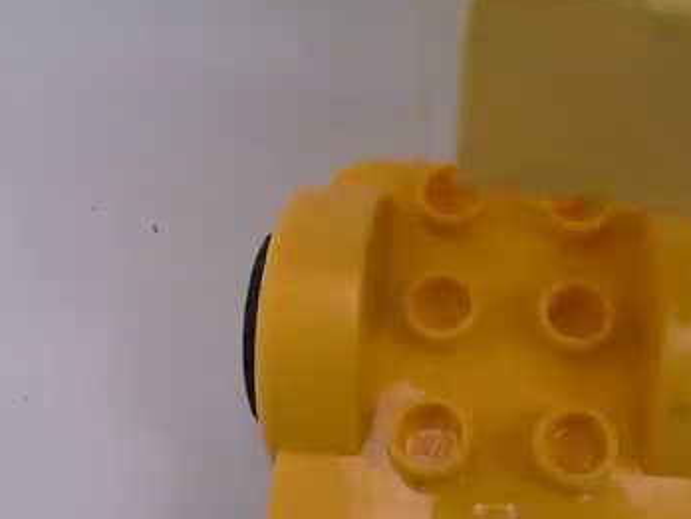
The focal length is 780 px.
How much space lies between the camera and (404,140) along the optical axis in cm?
12.9

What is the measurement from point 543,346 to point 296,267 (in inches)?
1.16

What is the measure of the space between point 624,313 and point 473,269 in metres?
0.02

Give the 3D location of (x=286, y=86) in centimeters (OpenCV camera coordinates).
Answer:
(-0.9, -2.9, 13.7)

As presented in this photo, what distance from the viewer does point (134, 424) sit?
11.2 cm

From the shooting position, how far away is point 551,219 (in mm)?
94

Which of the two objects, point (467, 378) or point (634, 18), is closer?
point (634, 18)

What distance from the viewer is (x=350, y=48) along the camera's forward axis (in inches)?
5.50

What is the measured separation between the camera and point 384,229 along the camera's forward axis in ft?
0.31

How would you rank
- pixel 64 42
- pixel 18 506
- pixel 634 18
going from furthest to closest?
pixel 64 42, pixel 18 506, pixel 634 18

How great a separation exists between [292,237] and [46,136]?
68 mm

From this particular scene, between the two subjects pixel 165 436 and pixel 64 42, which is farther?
pixel 64 42

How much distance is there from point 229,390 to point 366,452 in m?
0.03

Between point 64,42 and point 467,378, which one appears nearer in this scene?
point 467,378

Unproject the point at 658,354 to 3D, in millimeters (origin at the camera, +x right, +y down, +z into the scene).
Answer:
(33, 10, 79)

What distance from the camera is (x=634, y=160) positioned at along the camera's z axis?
0.06 m

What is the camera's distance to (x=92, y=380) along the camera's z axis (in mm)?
116

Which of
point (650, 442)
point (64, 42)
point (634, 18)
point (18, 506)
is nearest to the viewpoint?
point (634, 18)

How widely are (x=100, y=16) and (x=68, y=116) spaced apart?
0.02m

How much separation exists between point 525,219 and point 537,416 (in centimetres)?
2.5

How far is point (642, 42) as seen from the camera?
50 mm

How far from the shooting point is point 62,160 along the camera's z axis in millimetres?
136

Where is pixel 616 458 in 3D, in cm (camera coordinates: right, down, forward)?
(2.9, 2.1, 7.9)
